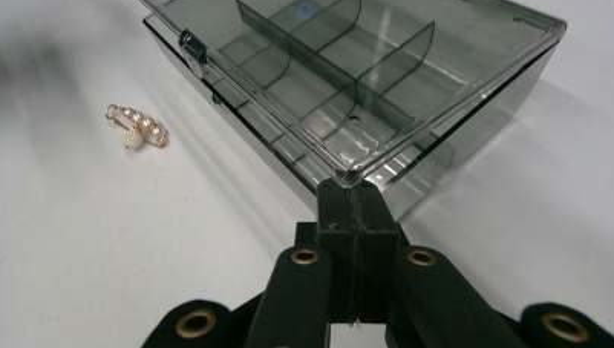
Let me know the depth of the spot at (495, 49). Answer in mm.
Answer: Depth: 162 mm.
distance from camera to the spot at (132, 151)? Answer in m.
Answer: 0.209 m.
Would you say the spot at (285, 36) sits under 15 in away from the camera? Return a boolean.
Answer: true
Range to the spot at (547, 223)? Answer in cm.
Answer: Close to 14.1 cm.
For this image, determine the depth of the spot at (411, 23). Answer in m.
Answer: Somewhere near 0.197 m.
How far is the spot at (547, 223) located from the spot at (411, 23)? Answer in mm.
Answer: Close to 130 mm.
